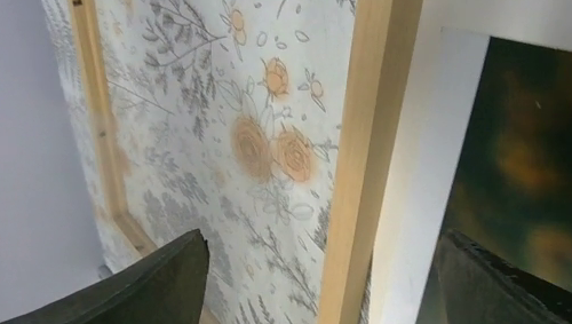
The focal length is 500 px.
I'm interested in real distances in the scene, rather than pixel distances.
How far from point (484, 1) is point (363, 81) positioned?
48 mm

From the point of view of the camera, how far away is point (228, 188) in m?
0.322

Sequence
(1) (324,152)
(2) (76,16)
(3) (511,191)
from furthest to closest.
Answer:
(2) (76,16)
(1) (324,152)
(3) (511,191)

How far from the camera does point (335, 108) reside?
21.4 centimetres

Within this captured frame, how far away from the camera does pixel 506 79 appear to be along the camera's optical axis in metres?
0.144

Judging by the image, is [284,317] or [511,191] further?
[284,317]

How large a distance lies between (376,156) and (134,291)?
0.114m

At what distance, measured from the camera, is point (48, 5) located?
1.699 ft

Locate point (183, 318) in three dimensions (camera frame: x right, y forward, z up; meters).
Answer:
(-0.025, 0.124, -0.039)

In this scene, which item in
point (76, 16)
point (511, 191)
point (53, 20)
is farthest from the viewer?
point (53, 20)

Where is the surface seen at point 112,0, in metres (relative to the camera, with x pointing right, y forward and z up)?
(-0.127, 0.379, 0.119)

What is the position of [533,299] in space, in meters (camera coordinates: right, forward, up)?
(0.045, 0.086, -0.025)

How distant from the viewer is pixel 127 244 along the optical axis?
56.9cm

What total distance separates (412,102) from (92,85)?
35.6 centimetres

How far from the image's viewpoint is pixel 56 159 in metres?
0.662

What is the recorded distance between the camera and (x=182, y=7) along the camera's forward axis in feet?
0.969

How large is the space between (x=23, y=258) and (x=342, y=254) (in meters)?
0.613

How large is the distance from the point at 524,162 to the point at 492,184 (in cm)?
1.5

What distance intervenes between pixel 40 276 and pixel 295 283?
55.9 cm

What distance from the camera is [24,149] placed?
0.634 m

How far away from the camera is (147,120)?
40.0cm

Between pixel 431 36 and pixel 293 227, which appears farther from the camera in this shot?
pixel 293 227

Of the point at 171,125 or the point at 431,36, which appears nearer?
the point at 431,36
